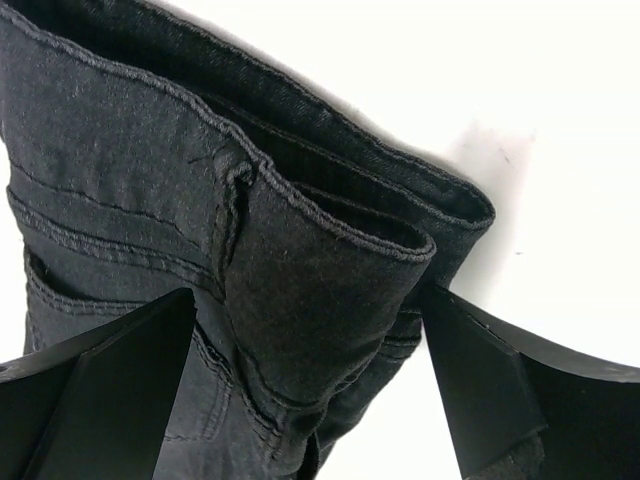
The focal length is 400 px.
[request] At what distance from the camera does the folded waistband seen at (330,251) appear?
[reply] 106 mm
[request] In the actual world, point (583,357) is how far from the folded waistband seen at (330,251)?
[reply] 61 mm
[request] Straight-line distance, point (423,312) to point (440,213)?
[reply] 39 mm
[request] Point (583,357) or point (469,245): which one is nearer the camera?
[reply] point (583,357)
